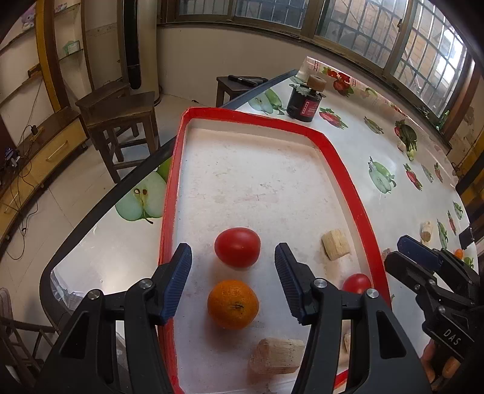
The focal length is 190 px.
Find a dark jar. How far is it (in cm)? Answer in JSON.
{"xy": [306, 96], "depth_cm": 28.0}
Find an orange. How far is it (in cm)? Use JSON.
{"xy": [232, 304], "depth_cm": 10.2}
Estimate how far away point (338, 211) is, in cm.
20.6
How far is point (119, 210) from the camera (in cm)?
15.1
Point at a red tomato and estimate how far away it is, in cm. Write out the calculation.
Location: (237, 245)
Endpoints: (214, 247), (260, 247)
Apparent size = 260 - 214 = 46 px
True size ~ 3.4 cm
Depth = focal length * true size / apparent size = 190 * 3.4 / 46 = 14.0 cm
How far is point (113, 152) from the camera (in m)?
1.037
